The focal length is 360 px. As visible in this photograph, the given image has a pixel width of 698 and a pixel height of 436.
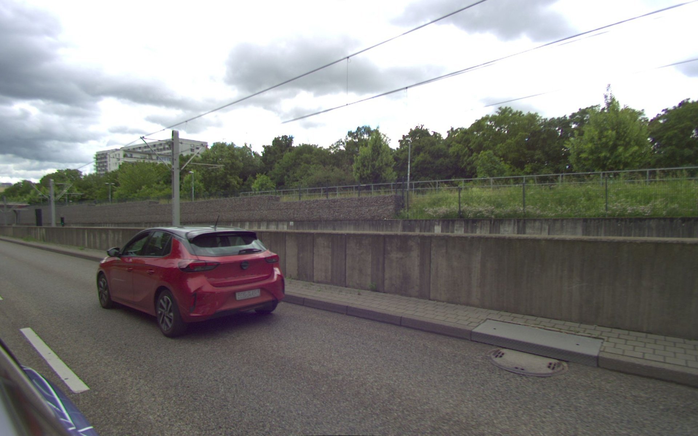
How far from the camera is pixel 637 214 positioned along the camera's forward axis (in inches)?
445

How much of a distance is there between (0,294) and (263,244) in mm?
7282

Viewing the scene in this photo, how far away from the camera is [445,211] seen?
602 inches

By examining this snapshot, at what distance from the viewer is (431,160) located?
44.3 metres

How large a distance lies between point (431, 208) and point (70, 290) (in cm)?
1296

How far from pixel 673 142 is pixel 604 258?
1425 inches

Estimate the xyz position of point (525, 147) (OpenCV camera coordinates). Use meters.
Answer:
(21.09, -7.78, 41.92)

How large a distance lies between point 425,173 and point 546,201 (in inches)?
1215

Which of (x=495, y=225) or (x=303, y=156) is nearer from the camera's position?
(x=495, y=225)

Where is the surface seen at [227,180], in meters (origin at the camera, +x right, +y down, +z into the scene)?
(-17.55, -5.43, 55.01)

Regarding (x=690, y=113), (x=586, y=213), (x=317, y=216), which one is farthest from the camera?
(x=690, y=113)

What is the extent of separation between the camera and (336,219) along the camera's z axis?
19.8 meters

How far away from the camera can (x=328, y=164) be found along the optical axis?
51431 mm

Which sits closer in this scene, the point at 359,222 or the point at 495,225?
the point at 495,225

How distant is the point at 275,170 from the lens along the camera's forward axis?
200 feet

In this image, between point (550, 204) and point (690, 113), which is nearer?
point (550, 204)

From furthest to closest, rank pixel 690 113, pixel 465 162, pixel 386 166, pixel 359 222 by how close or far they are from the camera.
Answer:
pixel 465 162 → pixel 690 113 → pixel 386 166 → pixel 359 222

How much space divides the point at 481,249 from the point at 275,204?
19270mm

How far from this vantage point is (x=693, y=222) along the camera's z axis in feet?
33.3

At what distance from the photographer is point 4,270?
38.8 ft

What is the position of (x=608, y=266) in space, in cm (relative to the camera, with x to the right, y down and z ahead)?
(312, 57, 426)

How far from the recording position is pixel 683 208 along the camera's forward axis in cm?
1076

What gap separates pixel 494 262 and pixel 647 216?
9.02 meters
